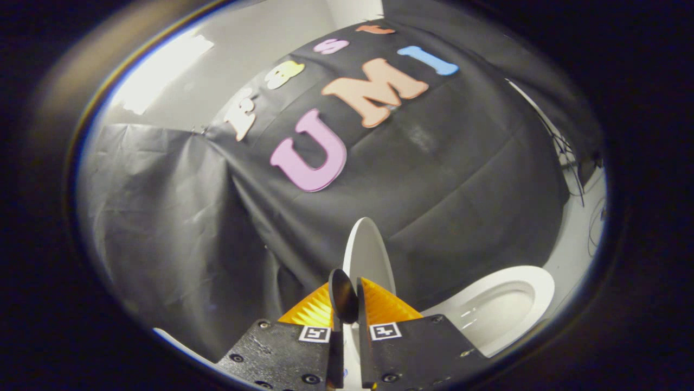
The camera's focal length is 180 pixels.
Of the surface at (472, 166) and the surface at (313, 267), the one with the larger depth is the surface at (313, 267).
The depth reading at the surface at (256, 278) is 418 mm.
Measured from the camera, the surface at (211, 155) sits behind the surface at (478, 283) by 351 mm.
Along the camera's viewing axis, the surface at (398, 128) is 461 mm out.
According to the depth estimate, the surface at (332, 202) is 519 mm from the camera.
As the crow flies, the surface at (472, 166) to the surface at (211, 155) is 1193 mm.
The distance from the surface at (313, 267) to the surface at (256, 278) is 190 mm.
